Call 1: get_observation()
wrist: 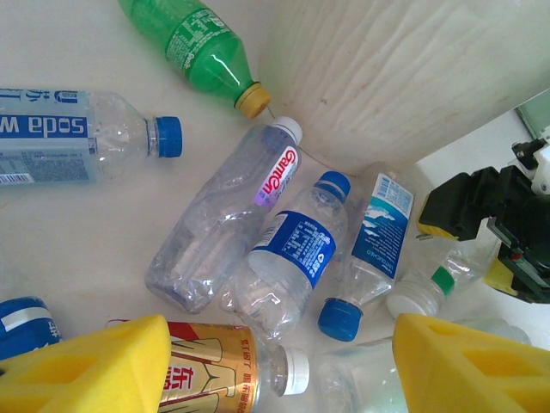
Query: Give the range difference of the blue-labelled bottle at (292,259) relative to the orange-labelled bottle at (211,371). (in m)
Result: It's 0.043 meters deeper.
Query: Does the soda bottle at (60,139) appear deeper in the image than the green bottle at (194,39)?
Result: no
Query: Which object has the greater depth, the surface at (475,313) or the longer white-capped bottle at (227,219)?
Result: Farther: the surface at (475,313)
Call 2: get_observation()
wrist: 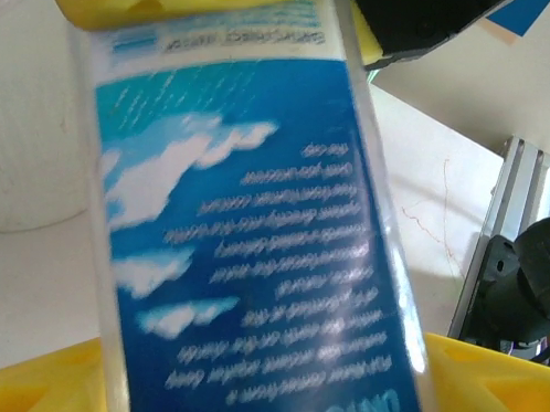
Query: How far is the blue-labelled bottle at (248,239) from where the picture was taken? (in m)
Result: 0.061 meters from the camera.
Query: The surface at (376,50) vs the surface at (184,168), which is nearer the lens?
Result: The surface at (184,168) is closer.
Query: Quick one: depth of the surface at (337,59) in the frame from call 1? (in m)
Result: The camera is 0.244 meters from the surface at (337,59) in the frame from call 1.
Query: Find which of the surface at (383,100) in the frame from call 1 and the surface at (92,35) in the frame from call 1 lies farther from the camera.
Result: The more distant is the surface at (92,35) in the frame from call 1.
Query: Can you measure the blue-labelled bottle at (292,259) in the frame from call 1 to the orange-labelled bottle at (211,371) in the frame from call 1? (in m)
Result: It's about 0.087 meters.
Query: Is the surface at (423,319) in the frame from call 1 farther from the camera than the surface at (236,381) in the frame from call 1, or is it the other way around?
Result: I think the surface at (236,381) in the frame from call 1.
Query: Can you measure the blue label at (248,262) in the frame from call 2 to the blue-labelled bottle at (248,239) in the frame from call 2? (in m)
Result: Around 0.003 meters.
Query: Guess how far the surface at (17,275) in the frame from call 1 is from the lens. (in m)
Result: Somewhere near 0.225 meters.
